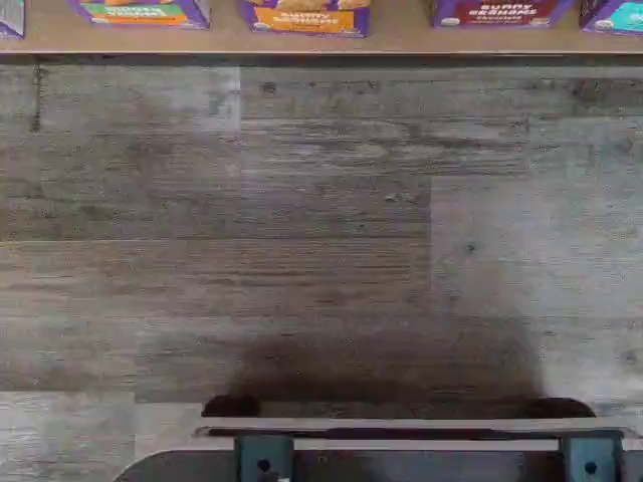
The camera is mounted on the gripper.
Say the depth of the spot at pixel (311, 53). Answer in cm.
It's about 72.7 centimeters away.
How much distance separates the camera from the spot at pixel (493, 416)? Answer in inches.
It's roughly 31.0 inches from the lens.
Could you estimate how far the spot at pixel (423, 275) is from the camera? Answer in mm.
Approximately 789 millimeters.
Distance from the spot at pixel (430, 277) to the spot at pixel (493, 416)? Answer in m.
Somewhere around 0.196 meters.
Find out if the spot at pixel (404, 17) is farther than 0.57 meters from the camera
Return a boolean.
true
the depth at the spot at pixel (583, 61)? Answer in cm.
The spot at pixel (583, 61) sits about 78.0 centimeters away.
